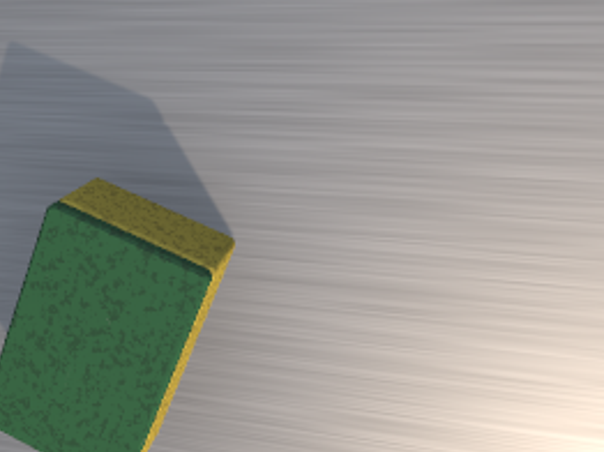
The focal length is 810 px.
The z-distance from the camera to pixel (220, 151) is 270 millimeters.
Taking depth into account, the sponge at (104, 328) and pixel (455, 324) are 113 millimeters apart.
From the viewpoint of this photo, the sponge at (104, 328) is 249 millimeters away.
